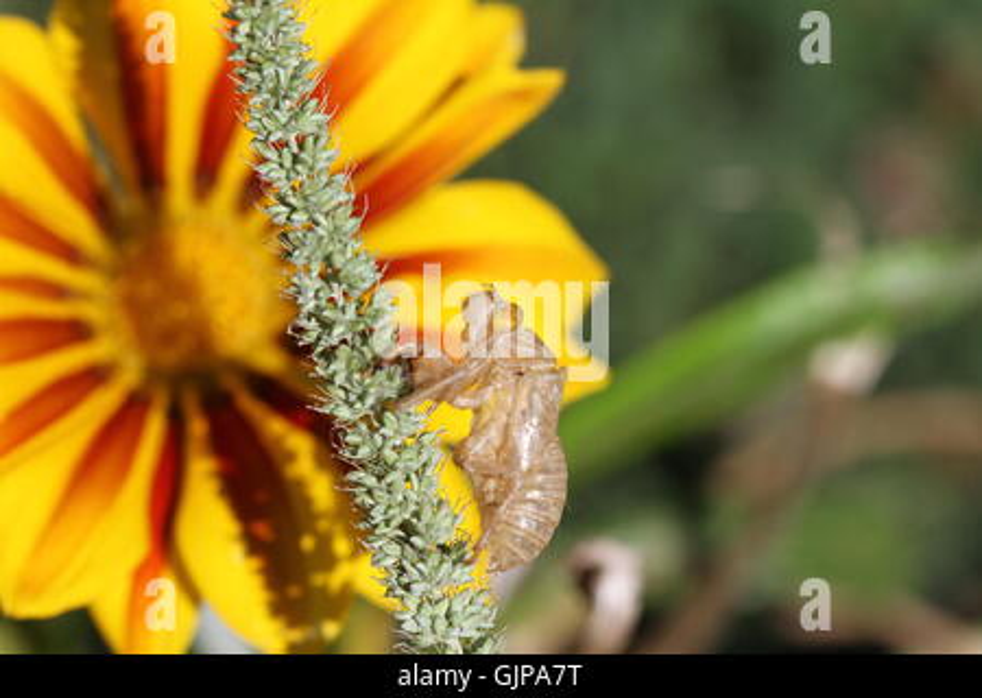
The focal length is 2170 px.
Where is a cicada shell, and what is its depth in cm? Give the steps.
Position in the image: (505, 428)
Opposite edges: (481, 295), (529, 561)
Apparent size = sqrt((529 - 481)^2 + (561 - 295)^2) = 270 px
Physical size ≈ 2.2 cm
Distance from the camera = focal length * physical size / apparent size = 2170 * 2.2 / 270 = 17.7 cm
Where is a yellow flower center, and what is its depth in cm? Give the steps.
Position in the image: (199, 297)
Opposite edges: (116, 291), (284, 304)
Apparent size = sqrt((284 - 116)^2 + (304 - 291)^2) = 169 px
Physical size ≈ 1.8 cm
Distance from the camera = focal length * physical size / apparent size = 2170 * 1.8 / 169 = 23.1 cm
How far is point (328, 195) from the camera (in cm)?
15.4
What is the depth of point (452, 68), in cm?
22.0
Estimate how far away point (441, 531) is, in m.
0.156
